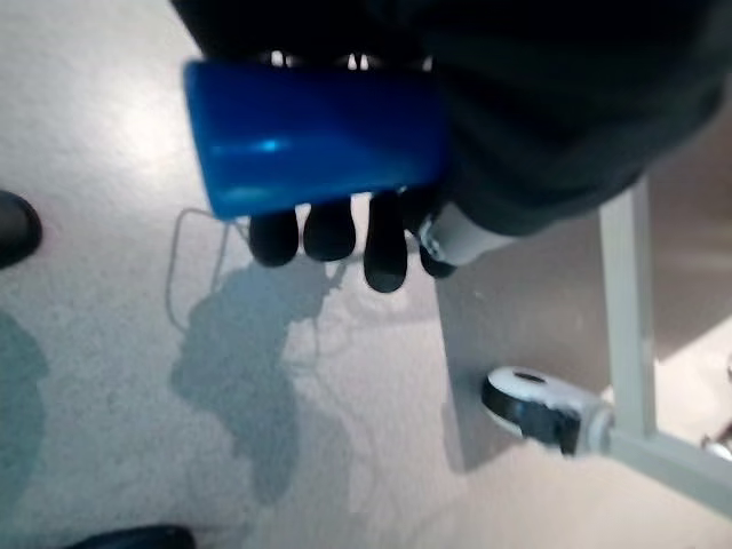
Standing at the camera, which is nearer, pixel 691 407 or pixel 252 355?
pixel 252 355

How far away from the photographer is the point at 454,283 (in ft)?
1.657

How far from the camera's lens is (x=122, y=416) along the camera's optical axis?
13.67 inches

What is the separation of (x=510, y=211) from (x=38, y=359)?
40.7cm

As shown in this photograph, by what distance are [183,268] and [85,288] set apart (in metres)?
0.081

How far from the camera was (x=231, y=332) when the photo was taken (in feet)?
1.257

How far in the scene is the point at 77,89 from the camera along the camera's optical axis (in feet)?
1.003

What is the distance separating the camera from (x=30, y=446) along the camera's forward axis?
317 millimetres

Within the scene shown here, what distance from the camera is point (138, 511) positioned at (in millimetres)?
361

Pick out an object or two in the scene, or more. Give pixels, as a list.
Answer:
- blue handle [316,137]

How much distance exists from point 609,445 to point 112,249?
535mm

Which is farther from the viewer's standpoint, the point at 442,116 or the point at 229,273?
the point at 229,273

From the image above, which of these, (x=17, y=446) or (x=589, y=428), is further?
(x=589, y=428)

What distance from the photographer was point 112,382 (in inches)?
13.40

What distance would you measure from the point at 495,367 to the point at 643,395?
210mm

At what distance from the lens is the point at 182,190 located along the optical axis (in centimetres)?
35.0

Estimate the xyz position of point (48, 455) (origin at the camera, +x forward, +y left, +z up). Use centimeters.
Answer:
(32.4, 29.4, -14.6)

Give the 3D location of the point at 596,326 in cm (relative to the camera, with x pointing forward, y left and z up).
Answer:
(63.7, -39.3, -5.6)
